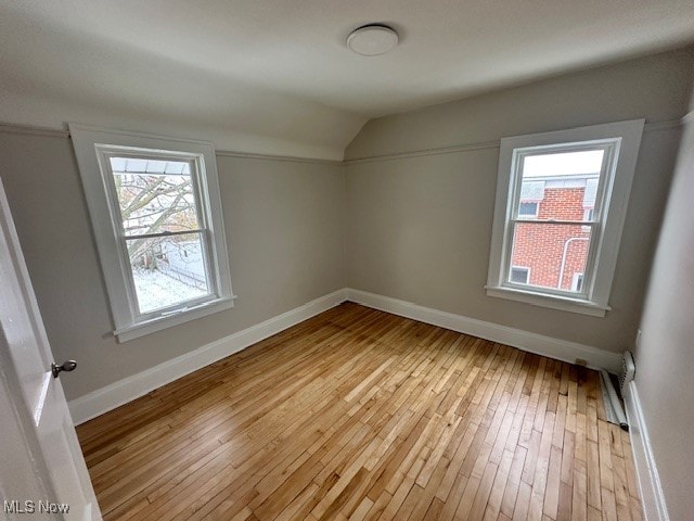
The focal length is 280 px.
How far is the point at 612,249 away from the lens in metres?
2.22

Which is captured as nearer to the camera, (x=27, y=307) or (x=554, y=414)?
(x=27, y=307)

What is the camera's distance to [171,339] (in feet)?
7.93

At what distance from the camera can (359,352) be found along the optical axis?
281 cm

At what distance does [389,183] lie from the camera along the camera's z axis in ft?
11.2

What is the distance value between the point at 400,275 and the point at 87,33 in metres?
3.23

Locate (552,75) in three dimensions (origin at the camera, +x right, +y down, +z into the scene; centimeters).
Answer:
(163, -147, 222)

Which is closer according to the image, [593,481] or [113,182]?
[593,481]

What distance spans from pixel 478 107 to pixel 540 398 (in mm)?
2558

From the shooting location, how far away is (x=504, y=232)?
271 cm

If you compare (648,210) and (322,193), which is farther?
(322,193)

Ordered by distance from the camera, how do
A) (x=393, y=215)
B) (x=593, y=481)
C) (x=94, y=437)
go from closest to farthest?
(x=593, y=481), (x=94, y=437), (x=393, y=215)

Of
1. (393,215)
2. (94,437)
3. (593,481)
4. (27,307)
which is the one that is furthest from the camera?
(393,215)

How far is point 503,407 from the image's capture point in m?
2.05

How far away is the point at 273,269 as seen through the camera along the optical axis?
3.17m

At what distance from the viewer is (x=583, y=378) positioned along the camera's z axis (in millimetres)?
2330

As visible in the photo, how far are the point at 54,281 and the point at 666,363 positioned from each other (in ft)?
12.0

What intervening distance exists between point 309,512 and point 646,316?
2540 mm

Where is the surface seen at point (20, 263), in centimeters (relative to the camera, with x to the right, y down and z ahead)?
(-111, 1, 95)

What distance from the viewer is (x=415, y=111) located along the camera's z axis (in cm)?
302

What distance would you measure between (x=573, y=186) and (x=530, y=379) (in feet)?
5.48

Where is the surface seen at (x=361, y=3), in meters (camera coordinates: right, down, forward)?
(0.07, -1.22, 1.33)

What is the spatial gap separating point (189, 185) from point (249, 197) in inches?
21.5
